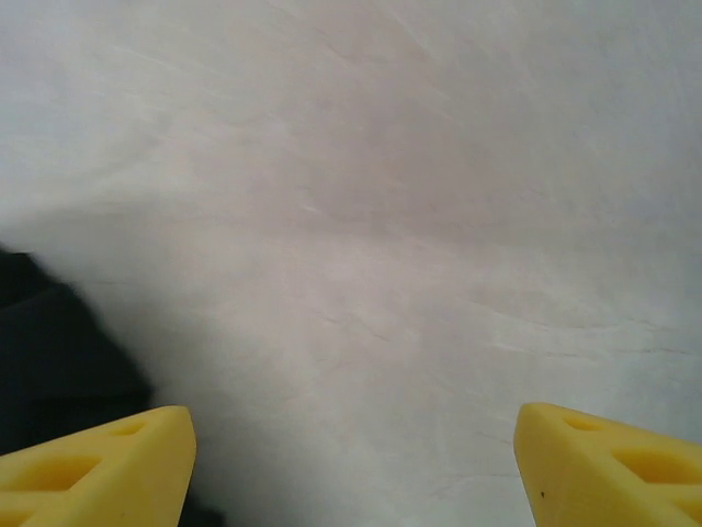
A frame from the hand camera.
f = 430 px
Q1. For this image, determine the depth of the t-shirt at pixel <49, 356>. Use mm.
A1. approximately 149 mm

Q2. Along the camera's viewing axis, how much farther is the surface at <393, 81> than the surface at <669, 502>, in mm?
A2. approximately 118 mm

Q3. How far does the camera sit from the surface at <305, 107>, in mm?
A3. approximately 181 mm

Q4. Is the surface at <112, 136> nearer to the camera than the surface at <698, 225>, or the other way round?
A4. the surface at <698, 225>

